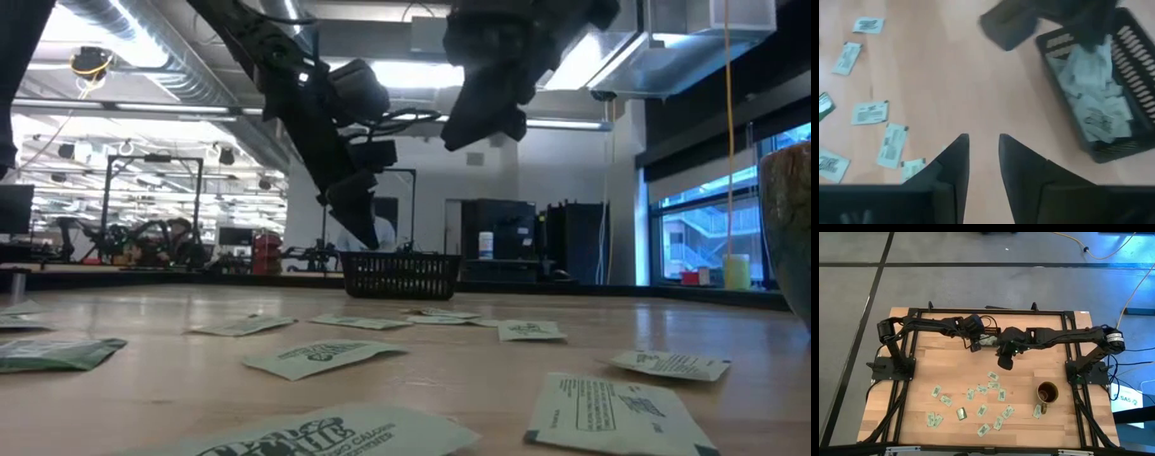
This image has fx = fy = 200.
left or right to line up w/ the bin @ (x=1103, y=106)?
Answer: Right.
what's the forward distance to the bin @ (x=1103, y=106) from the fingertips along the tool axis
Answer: 13.4 cm.
